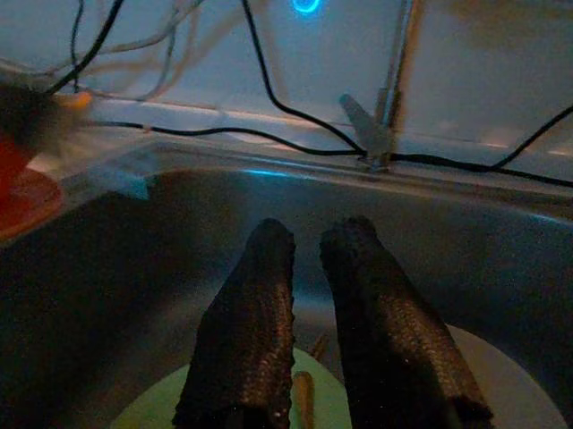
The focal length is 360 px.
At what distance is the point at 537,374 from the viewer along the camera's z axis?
347 millimetres

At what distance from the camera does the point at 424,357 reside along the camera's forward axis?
58mm

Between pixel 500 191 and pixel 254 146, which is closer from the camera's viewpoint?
pixel 500 191

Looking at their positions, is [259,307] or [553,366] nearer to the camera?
[259,307]

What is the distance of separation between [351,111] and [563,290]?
26.6 cm

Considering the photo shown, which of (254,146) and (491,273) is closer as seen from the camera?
(491,273)

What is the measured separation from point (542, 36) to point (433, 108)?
0.403 ft

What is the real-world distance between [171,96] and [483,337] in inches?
18.55

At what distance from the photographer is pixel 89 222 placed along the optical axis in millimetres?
271

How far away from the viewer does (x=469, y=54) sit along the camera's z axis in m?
0.40

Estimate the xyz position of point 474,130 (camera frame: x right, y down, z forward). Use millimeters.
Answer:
(228, -98, 434)

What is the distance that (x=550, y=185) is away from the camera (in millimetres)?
418

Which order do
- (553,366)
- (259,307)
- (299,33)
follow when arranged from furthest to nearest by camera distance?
(299,33)
(553,366)
(259,307)

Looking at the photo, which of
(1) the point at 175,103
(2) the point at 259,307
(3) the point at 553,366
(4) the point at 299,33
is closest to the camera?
(2) the point at 259,307

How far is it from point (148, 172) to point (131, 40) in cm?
21.2

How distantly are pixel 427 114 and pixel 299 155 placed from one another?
0.16 metres

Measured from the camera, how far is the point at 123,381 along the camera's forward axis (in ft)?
1.02

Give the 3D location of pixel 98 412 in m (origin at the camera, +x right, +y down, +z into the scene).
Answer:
(-0.145, 0.156, 0.279)

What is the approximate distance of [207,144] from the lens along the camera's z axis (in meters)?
0.43

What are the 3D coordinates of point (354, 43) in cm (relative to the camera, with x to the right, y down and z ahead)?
(7.7, -19.0, 40.7)

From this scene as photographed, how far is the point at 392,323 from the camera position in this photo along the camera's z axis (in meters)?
0.06

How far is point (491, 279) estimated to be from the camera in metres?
0.38

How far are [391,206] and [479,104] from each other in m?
0.17
